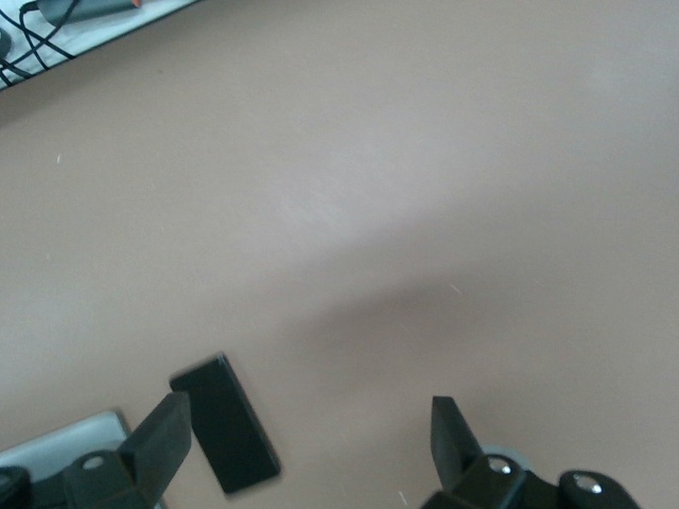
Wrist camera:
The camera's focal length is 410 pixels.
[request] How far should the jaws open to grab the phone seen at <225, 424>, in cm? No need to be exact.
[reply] 8 cm
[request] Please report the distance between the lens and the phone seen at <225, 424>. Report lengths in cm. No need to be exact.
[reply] 47 cm
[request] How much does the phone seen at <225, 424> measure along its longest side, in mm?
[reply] 152 mm
